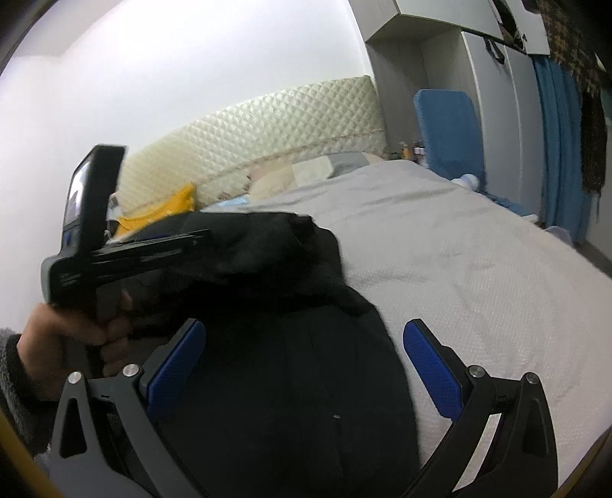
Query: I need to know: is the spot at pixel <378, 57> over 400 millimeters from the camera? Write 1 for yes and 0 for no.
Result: 1
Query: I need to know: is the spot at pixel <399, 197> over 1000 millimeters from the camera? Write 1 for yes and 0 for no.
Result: 0
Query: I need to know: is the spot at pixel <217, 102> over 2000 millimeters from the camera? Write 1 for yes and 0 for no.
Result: 0
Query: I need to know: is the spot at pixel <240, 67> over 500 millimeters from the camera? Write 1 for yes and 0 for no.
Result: 1
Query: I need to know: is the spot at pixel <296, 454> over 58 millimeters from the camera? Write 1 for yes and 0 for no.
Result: 1
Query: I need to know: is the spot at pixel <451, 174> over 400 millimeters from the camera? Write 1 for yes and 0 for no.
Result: 1
